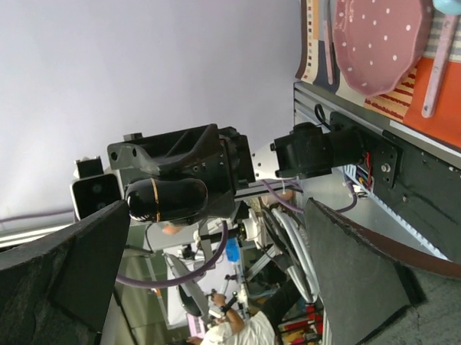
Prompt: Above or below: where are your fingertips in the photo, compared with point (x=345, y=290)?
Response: Above.

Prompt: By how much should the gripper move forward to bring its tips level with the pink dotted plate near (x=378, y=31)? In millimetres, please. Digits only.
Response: 324

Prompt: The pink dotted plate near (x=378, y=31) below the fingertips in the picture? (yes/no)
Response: No.

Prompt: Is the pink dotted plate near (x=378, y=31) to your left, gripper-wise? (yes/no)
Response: No.

